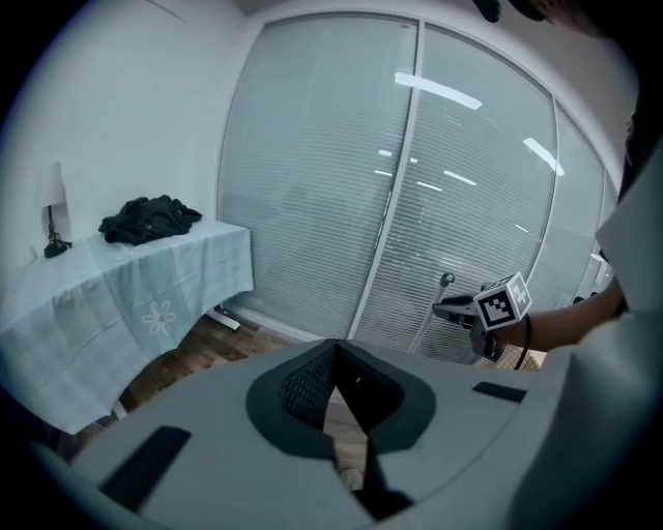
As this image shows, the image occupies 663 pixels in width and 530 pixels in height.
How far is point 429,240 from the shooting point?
28.49 inches

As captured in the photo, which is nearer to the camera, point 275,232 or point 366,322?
point 275,232

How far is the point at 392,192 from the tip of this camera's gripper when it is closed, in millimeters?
752

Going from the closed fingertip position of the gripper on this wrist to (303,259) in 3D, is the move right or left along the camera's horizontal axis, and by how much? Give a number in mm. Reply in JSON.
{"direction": "left", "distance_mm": 185}

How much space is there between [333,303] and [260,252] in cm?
56.4

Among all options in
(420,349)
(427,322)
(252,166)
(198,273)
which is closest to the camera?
(427,322)

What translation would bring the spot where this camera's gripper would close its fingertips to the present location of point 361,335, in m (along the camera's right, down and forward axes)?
(0.181, 0.442, 0.898)

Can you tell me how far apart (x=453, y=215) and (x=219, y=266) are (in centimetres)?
122.9

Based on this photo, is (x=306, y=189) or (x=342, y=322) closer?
(x=306, y=189)

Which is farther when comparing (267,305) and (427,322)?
(267,305)

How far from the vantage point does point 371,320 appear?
0.948m

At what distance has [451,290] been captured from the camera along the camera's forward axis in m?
0.779

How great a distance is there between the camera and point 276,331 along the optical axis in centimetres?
111.6

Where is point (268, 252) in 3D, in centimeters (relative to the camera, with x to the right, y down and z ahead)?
(-39.9, -7.3, 92.4)

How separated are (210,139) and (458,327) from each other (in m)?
2.062

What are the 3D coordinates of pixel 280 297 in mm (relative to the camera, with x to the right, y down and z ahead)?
(-365, 232, 1030)

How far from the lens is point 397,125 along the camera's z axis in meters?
0.576

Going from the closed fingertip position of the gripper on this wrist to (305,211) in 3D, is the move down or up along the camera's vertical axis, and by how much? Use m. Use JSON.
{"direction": "up", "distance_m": 0.332}

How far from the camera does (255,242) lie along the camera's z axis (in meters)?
0.920

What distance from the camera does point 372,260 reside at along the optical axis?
0.824 meters

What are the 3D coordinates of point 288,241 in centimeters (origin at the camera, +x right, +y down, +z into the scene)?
(-25.9, -12.8, 87.7)

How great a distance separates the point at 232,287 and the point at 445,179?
51.40 inches

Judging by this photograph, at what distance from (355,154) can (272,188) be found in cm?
47.4

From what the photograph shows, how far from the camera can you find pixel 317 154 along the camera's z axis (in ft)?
2.275

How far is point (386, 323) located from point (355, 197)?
77.4 cm

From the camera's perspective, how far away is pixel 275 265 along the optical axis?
3.110ft

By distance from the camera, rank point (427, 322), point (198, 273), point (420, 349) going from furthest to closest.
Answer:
1. point (420, 349)
2. point (198, 273)
3. point (427, 322)
